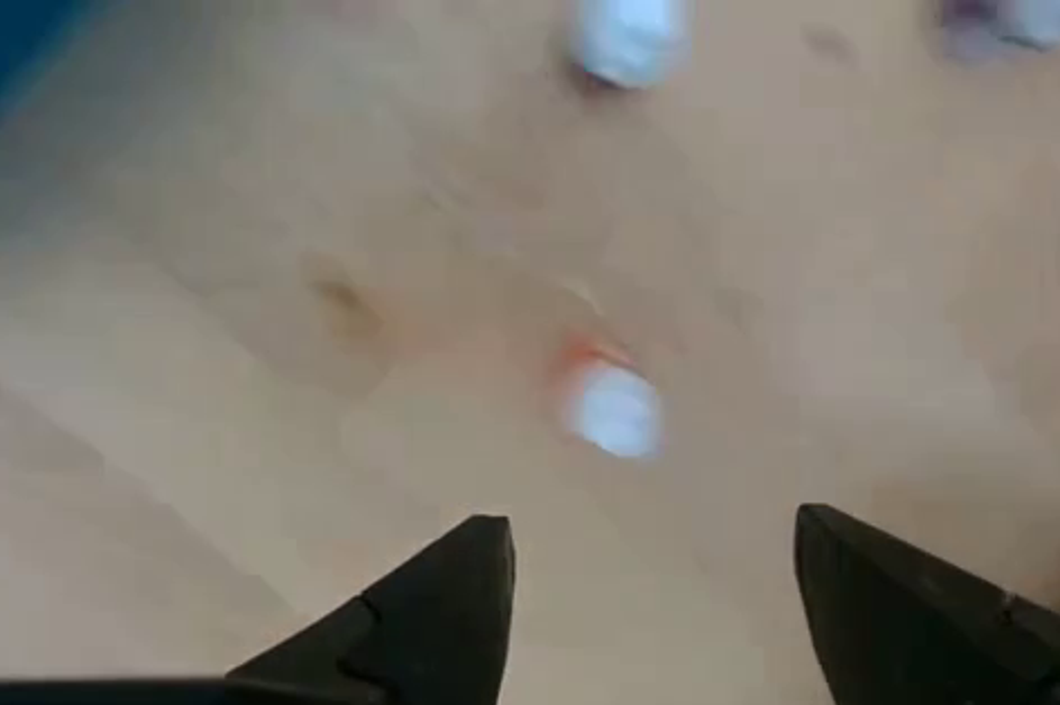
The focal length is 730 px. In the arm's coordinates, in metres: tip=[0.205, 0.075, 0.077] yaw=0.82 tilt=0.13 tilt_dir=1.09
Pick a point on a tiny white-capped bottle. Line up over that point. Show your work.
Tiny white-capped bottle: pixel (614, 414)
Spot straight below the gripper: (587, 373)
Error right in the picture ≈ 0.007 m
Error up in the picture ≈ -0.010 m
Picture right, in the arm's axes = (cos(yaw), sin(yaw)) = (cos(0.82), sin(0.82)) = (0.682, 0.731)
Picture up, in the arm's axes = (-sin(yaw), cos(yaw)) = (-0.731, 0.682)
Move = error right × picture right + error up × picture up = 0.007 × (0.682, 0.731) + (-0.010) × (-0.731, 0.682) = (0.012, -0.002) m
New position = tip + move = (0.205, 0.075) + (0.012, -0.002) = (0.217, 0.073) m
Length of the move = √(0.012² + (-0.002)²) = 0.012 m
Already lined up (within 0.02 m)? 0.012 < 0.02, so yes
